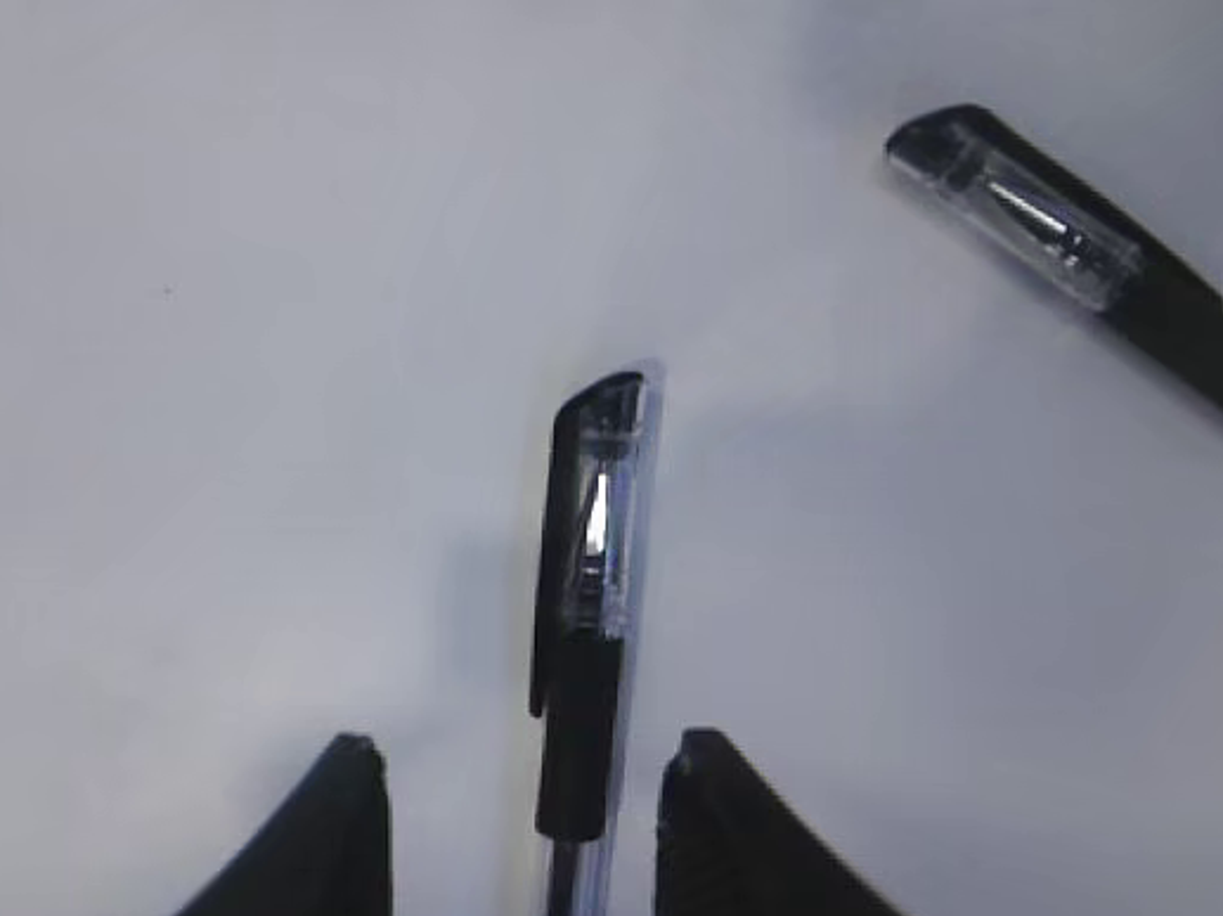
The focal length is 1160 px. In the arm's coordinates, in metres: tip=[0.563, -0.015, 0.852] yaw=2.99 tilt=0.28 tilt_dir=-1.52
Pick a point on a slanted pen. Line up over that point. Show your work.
Slanted pen: pixel (1091, 240)
Where the gripper would land: (529, 645)
Offset right in the picture ≈ 0.078 m
Offset up in the picture ≈ 0.057 m
Picture right, in the arm's axes = (cos(yaw), sin(yaw)) = (cos(2.99), sin(2.99)) = (-0.989, 0.151)
Picture up, in the arm's axes = (-sin(yaw), cos(yaw)) = (-0.151, -0.989)
Move = offset right × picture right + offset up × picture up = 0.078 × (-0.989, 0.151) + 0.057 × (-0.151, -0.989) = (-0.086, -0.045) m
Target = tip + move = (0.563, -0.015) + (-0.086, -0.045) = (0.477, -0.060) m
Distance to move = √((-0.086)² + (-0.045)²) = 0.097 m
Lined up to begin with (within 0.02 m)? 0.097 ≥ 0.02, so no
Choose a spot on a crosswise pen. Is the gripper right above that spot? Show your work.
Crosswise pen: pixel (585, 640)
Where the gripper would land: (529, 645)
Offset right in the picture ≈ 0.008 m
Offset up in the picture ≈ 0.001 m
Picture right, in the arm's axes = (cos(yaw), sin(yaw)) = (cos(2.99), sin(2.99)) = (-0.989, 0.151)
Picture up, in the arm's axes = (-sin(yaw), cos(yaw)) = (-0.151, -0.989)
Move = offset right × picture right + offset up × picture up = 0.008 × (-0.989, 0.151) + 0.001 × (-0.151, -0.989) = (-0.008, 0.000) m
Target = tip + move = (0.563, -0.015) + (-0.008, 0.000) = (0.555, -0.015) m
Distance to move = √((-0.008)² + 0.000²) = 0.008 m
Lined up (within 0.02 m)? 0.008 < 0.02, so yes
